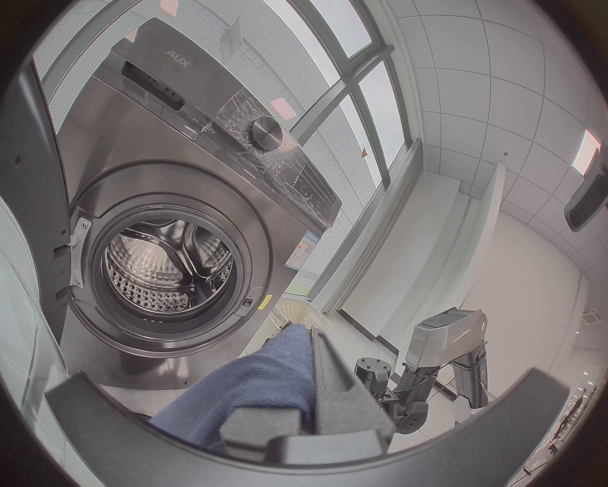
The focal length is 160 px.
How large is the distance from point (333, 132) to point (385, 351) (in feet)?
8.942

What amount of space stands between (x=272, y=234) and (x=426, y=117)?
2.601 metres

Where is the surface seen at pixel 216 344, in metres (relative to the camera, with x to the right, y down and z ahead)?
(-0.247, 0.287, 0.386)

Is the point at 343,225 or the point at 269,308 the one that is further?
the point at 343,225

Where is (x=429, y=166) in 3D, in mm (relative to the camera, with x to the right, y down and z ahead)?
(2155, -1321, 2235)

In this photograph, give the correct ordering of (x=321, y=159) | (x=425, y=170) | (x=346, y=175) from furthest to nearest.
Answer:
(x=425, y=170), (x=346, y=175), (x=321, y=159)

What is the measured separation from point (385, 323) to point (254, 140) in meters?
2.623

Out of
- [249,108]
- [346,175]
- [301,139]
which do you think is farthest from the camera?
[346,175]

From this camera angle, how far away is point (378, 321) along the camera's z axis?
215.3cm

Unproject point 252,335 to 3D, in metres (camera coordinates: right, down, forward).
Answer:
(-0.163, 0.293, 0.470)

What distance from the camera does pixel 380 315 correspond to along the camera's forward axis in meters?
2.162

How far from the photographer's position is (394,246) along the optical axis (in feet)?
7.715

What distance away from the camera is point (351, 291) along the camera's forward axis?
2.403 meters

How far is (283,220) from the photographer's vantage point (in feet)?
1.174

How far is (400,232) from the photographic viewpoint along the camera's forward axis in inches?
92.79

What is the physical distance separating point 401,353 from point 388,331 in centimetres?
40.7

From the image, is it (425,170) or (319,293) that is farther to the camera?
(425,170)

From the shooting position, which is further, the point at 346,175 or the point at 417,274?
the point at 417,274

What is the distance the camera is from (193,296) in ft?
1.728

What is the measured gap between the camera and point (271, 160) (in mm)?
270

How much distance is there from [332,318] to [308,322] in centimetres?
130.7

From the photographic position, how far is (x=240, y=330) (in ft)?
1.388

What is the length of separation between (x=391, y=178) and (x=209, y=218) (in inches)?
94.87
